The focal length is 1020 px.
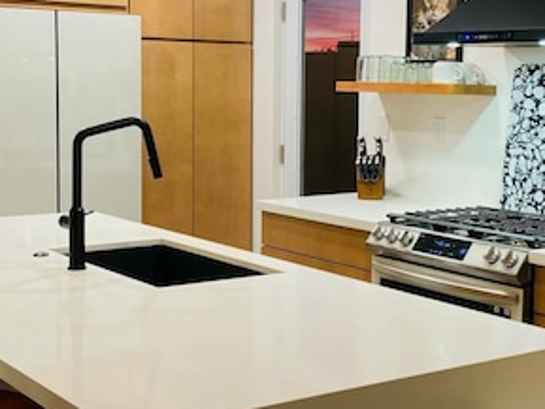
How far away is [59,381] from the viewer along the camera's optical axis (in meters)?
1.84

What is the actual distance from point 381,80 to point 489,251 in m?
1.46

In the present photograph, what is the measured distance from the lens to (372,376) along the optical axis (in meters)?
1.89

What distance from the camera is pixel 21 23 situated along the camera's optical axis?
4945mm

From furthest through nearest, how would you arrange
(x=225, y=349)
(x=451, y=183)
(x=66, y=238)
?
(x=451, y=183) → (x=66, y=238) → (x=225, y=349)

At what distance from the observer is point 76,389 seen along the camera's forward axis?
1.80m

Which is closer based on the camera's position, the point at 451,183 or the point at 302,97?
the point at 451,183

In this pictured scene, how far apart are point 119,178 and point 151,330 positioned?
10.4ft

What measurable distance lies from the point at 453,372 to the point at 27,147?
11.5 feet

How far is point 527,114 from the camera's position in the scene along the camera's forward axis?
4293 millimetres

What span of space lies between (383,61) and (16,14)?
179 cm

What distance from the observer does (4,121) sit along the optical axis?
195 inches

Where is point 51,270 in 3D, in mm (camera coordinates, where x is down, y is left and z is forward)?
(188, 631, 2937)

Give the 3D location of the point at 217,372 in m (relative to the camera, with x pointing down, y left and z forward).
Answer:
(0.31, 0.10, 1.91)

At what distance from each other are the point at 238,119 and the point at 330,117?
666 mm

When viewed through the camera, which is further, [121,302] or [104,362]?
[121,302]

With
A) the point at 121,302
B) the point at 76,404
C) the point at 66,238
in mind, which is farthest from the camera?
the point at 66,238

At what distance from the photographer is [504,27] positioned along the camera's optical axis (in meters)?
3.87

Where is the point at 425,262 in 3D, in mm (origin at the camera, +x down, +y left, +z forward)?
(221, -581, 3882)

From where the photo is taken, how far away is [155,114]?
5.68m

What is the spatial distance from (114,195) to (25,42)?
905mm

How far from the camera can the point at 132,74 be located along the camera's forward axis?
5.33m

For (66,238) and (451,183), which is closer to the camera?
(66,238)
